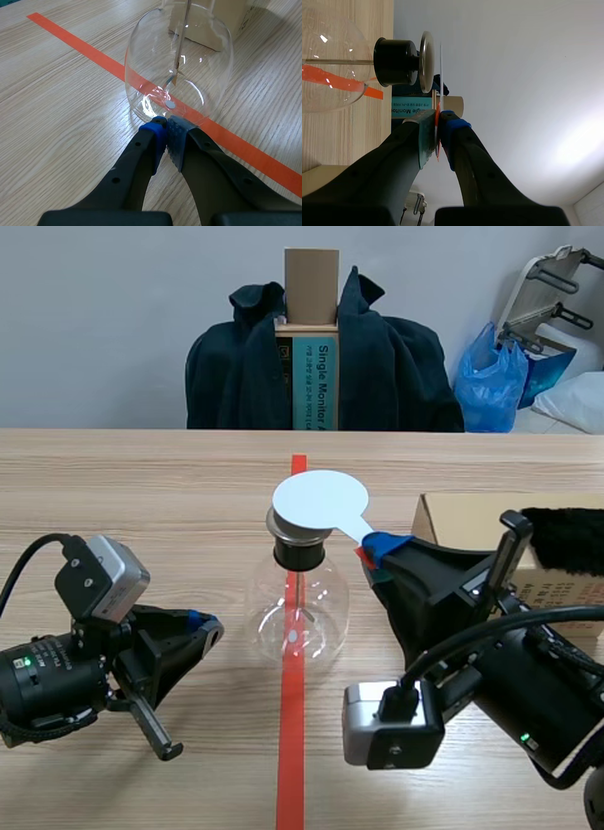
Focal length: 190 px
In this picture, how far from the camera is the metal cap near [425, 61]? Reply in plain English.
About 5.3 inches.
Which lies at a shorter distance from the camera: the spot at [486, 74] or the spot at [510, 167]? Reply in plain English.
It looks like the spot at [486, 74] is nearer.
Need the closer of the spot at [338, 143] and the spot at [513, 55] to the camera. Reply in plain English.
The spot at [338, 143], it seems.
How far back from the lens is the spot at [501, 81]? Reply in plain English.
41.8 inches or so.
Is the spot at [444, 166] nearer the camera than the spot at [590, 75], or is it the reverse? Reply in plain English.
The spot at [590, 75] is nearer.
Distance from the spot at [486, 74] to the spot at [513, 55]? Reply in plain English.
Looks like 6.8 inches.
